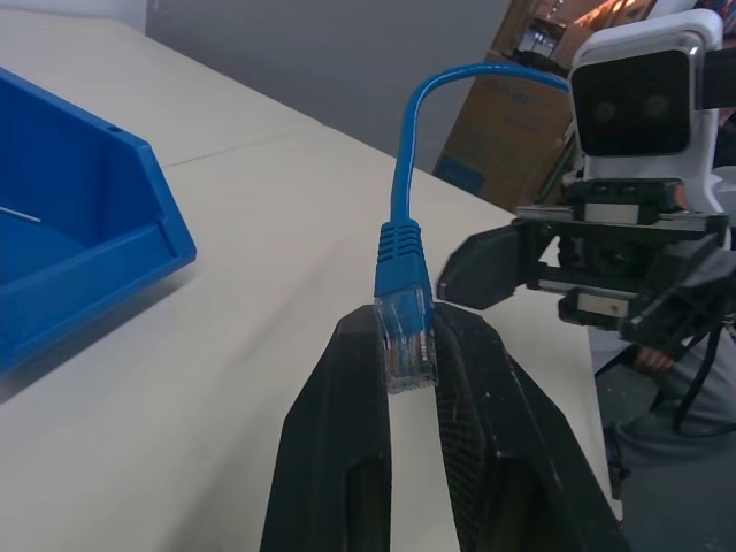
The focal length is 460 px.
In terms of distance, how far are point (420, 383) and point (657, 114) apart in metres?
0.142

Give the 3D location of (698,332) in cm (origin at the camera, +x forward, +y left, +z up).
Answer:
(15.4, -11.4, -1.9)

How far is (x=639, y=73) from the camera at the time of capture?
154 mm

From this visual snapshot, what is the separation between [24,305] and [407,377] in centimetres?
15.3

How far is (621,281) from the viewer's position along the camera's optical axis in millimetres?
176

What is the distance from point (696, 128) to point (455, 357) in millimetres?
150

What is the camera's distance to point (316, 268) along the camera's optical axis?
336 millimetres

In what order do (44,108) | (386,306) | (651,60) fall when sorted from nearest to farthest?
1. (386,306)
2. (651,60)
3. (44,108)

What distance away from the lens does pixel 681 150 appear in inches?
6.43

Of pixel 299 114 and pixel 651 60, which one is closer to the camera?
pixel 651 60

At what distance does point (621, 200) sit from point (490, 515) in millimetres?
150

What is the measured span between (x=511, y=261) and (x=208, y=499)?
0.504ft

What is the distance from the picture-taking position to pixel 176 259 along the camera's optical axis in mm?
232

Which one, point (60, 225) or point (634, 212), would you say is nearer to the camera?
point (634, 212)

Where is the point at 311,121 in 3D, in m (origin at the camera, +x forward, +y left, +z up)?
(0.654, 0.082, 0.227)

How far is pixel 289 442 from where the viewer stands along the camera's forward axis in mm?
62

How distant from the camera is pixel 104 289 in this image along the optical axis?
0.194 m

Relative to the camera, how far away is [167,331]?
9.12 inches

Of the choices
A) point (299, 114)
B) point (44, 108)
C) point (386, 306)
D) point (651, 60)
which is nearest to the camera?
point (386, 306)

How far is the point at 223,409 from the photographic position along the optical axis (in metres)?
0.209

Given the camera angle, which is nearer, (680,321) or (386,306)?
(386,306)

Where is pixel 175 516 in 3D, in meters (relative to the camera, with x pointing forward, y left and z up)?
(0.165, 0.071, -0.088)

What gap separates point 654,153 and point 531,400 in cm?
14.9
